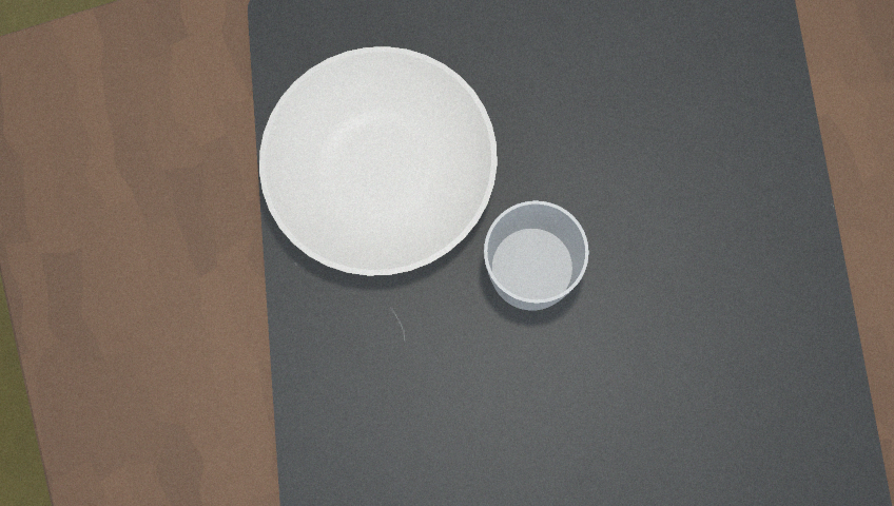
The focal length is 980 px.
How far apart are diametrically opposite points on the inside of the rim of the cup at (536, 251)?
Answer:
2.0 inches
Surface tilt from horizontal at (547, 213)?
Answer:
87°
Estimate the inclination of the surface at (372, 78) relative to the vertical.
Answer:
43°
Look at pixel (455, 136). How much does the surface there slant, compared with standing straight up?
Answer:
51°
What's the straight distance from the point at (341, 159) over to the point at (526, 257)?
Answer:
4.7 inches
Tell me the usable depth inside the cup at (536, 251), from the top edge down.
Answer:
1.7 inches
